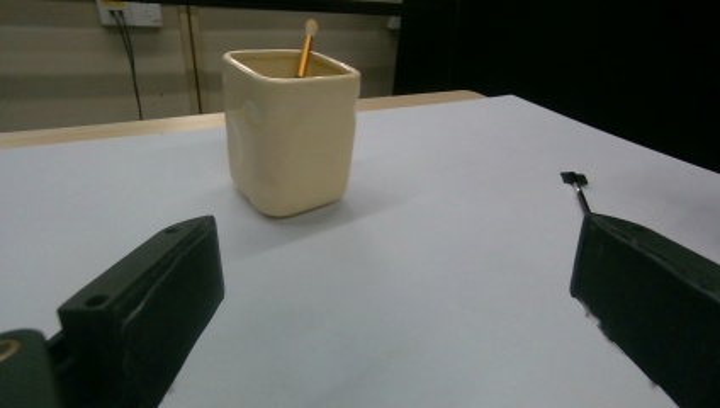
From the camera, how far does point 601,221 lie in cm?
7.7

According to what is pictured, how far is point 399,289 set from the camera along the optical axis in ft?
0.80

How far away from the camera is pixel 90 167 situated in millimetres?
322

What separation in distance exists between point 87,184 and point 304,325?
230 mm

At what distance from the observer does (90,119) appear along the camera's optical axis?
121.9 centimetres

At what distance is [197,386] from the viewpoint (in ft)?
0.57

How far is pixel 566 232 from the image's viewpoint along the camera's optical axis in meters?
0.33

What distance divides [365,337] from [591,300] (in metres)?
0.15

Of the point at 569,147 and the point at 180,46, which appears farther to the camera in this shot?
the point at 180,46

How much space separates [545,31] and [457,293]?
1137 mm

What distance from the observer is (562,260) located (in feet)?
0.95

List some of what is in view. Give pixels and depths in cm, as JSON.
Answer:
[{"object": "cream square cup", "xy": [291, 130], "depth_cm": 24.7}, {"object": "thin wooden stick", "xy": [304, 62], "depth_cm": 30.1}]

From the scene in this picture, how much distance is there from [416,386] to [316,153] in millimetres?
166

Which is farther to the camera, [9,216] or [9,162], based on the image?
[9,162]

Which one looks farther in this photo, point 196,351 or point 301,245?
point 301,245

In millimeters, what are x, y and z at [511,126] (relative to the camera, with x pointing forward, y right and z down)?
(543, 223, -114)

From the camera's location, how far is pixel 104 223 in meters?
0.26

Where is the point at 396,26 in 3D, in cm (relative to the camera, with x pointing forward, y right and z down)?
(174.4, 16.9, -84.2)
